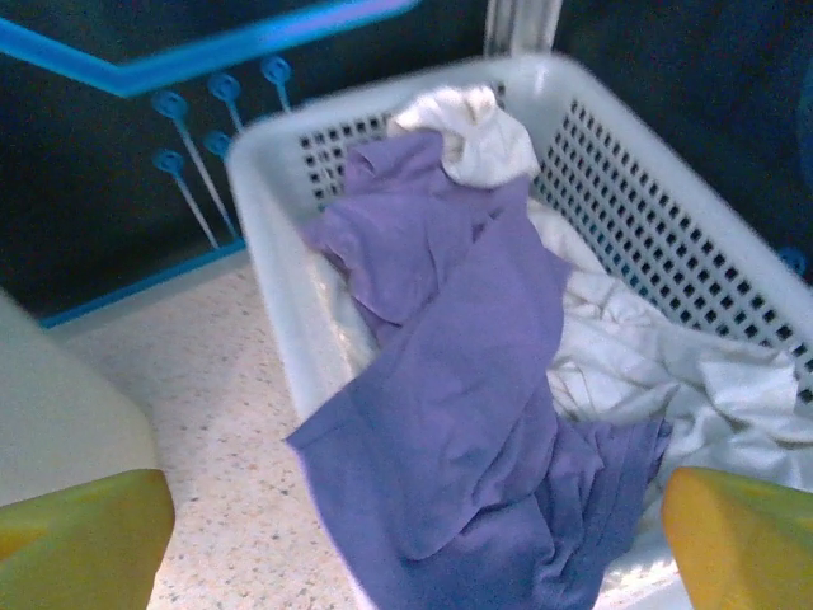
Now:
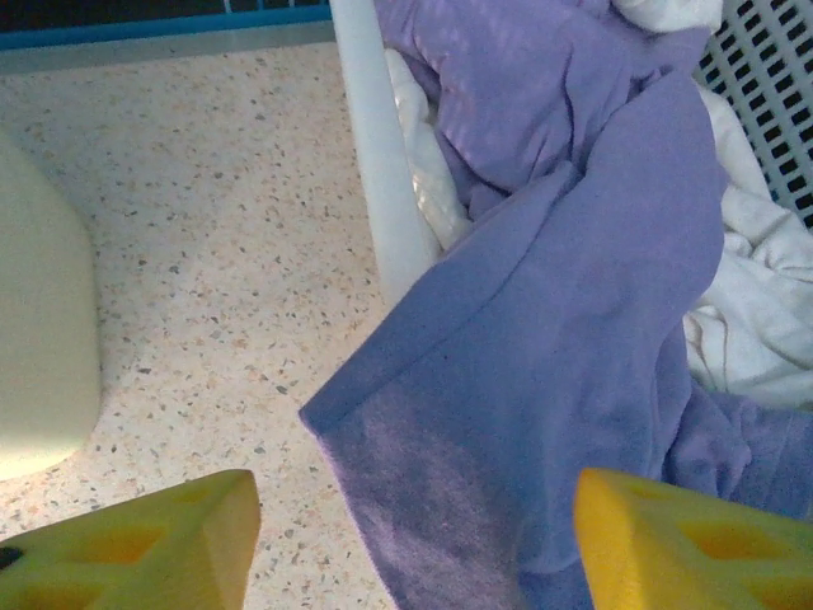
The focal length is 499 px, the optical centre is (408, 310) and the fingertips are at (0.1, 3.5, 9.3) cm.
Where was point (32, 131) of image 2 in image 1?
[108, 361]
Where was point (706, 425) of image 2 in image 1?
[568, 447]
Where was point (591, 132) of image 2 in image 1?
[449, 269]
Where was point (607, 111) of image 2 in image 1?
[459, 252]
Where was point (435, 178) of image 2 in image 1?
[352, 327]
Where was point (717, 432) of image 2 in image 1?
[575, 451]
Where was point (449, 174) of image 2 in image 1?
[363, 323]
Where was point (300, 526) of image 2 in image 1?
[310, 585]
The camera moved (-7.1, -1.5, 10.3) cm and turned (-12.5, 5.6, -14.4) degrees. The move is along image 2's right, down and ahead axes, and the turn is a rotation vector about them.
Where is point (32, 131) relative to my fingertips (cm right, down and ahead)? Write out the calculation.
Match in image 1: (108, 361)
Lens distortion: small
Without the rotation = (108, 361) rotated by (12.5, -5.6, 14.4) degrees = (42, 163)
Parallax in y = 163 - 131 = 32 px
Pixels from centre = 163 - 310 = -147 px
Depth = (focal length * move down - pixels from centre * move ahead) / parallax = (499 * (-1.5) - (-147) * 10.3) / 32 = (-748.5 - (-1514.1)) / 32 = 765.6 / 32 = 23.9 cm
Right of the camera: about -18.3 cm
Down from the camera: about -8.6 cm
From the fingertips = (right, down, depth) - fingertips = (-18.3, -8.6, 23.9) - (0.1, 3.5, 9.3) = (-18.4, -12.1, 14.6) cm
Between the fingers? no
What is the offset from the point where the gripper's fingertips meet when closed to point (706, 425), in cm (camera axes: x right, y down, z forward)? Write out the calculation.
Match in image 1: (568, 447)
Lens distortion: small
Without the rotation = (568, 447) rotated by (12.5, -5.6, 14.4) degrees = (488, 361)
Parallax in x = 488 - 706 = -218 px
Pixels from centre = 488 - 408 = 80 px
Depth = (focal length * move right - pixels from centre * move ahead) / parallax = (499 * (-7.1) - 80 * 10.3) / (-218) = (-3542.9 - 824) / (-218) = -4366.9 / (-218) = 20.0 cm
Right of the camera: about 12.1 cm
Down from the camera: about 4.7 cm
From the fingertips = (right, down, depth) - fingertips = (12.1, 4.7, 20.0) - (0.1, 3.5, 9.3) = (12.0, 1.2, 10.7) cm
Between the fingers? no
